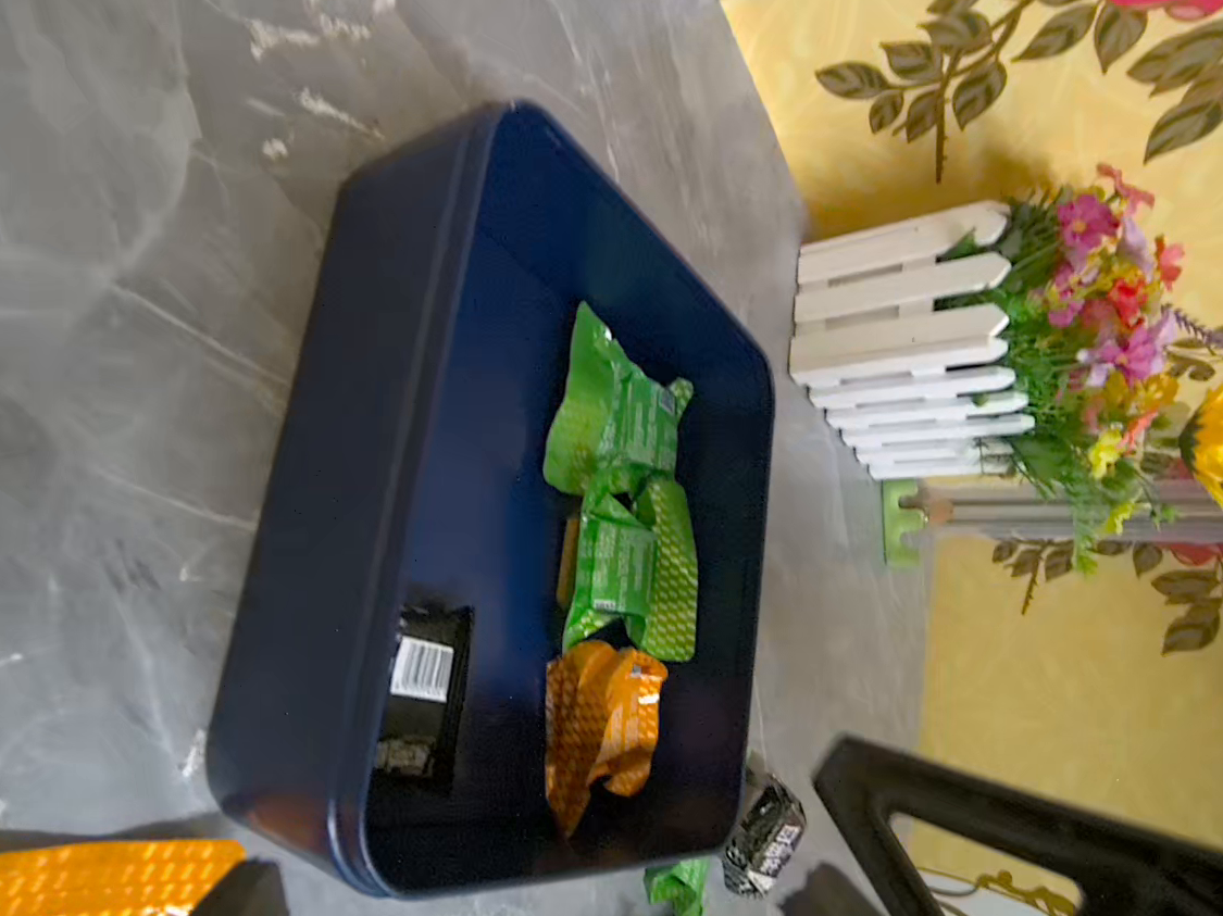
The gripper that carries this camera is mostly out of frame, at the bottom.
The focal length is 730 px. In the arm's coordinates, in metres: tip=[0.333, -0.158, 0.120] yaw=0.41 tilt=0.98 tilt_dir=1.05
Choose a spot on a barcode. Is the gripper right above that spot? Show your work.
Barcode: pixel (425, 659)
Spot straight below the gripper: (144, 743)
Offset right in the image ≈ 0.071 m
Offset up in the image ≈ 0.012 m
Image right, in the arm's axes = (cos(yaw), sin(yaw)) = (cos(0.41), sin(0.41)) = (0.917, 0.399)
Image up, in the arm's axes = (-sin(yaw), cos(yaw)) = (-0.399, 0.917)
Move = offset right × image right + offset up × image up = 0.071 × (0.917, 0.399) + 0.012 × (-0.399, 0.917) = (0.060, 0.039) m
Goal = tip + move = (0.333, -0.158) + (0.060, 0.039) = (0.393, -0.119) m
Distance to move = √(0.060² + 0.039²) = 0.072 m
Lined up (within 0.02 m)? 0.072 ≥ 0.02, so no
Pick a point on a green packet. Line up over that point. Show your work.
Green packet: pixel (614, 423)
Spot straight below the gripper: (144, 743)
Offset right in the image ≈ 0.175 m
Offset up in the image ≈ 0.087 m
Image right, in the arm's axes = (cos(yaw), sin(yaw)) = (cos(0.41), sin(0.41)) = (0.917, 0.399)
Image up, in the arm's axes = (-sin(yaw), cos(yaw)) = (-0.399, 0.917)
Move = offset right × image right + offset up × image up = 0.175 × (0.917, 0.399) + 0.087 × (-0.399, 0.917) = (0.126, 0.150) m
Goal = tip + move = (0.333, -0.158) + (0.126, 0.150) = (0.459, -0.008) m
Distance to move = √(0.126² + 0.150²) = 0.196 m
Lined up to begin with (within 0.02 m)? 0.196 ≥ 0.02, so no
